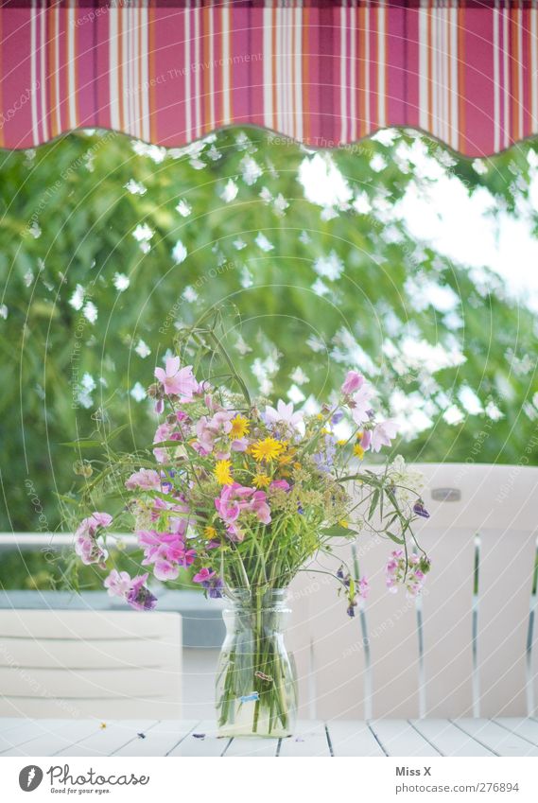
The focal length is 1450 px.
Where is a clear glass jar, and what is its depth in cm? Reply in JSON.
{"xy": [256, 668], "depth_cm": 147.9}
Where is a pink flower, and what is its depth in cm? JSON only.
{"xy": [91, 539], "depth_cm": 143.2}
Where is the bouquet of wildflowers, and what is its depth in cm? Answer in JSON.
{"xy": [251, 504], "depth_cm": 140.0}
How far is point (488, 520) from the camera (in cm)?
205.2
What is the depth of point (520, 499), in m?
2.040
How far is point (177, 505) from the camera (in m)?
1.460
